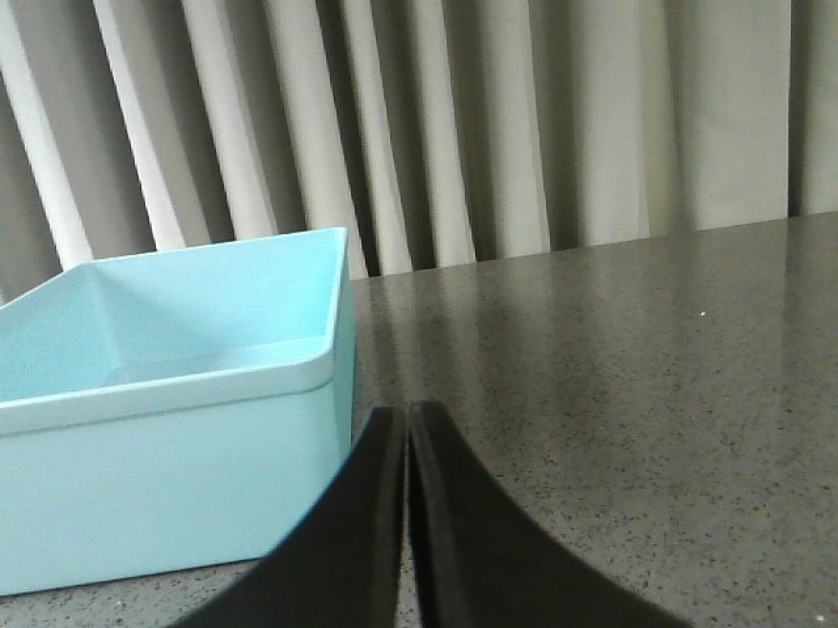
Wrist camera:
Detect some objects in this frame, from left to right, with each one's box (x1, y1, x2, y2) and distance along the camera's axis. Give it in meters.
light blue bin: [0, 229, 355, 594]; 0.279 m
beige curtain: [0, 0, 838, 301]; 0.751 m

